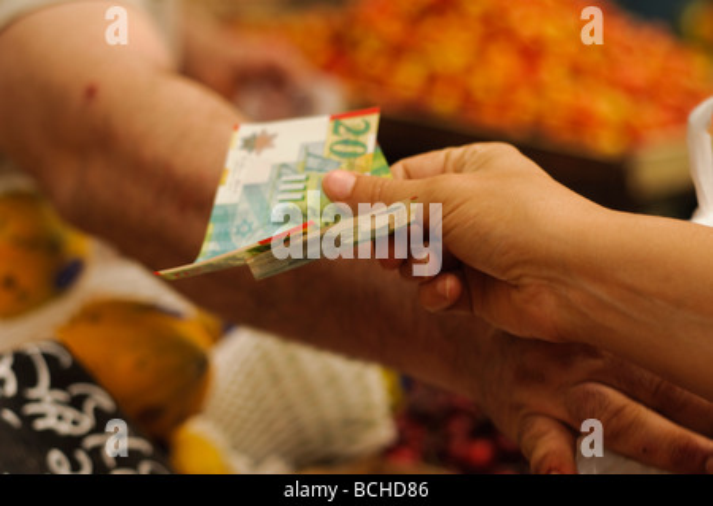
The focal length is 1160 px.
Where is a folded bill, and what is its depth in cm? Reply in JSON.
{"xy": [281, 184], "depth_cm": 51.3}
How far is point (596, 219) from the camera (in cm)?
47.0
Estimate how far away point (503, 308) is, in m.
0.522
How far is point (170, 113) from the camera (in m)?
0.656
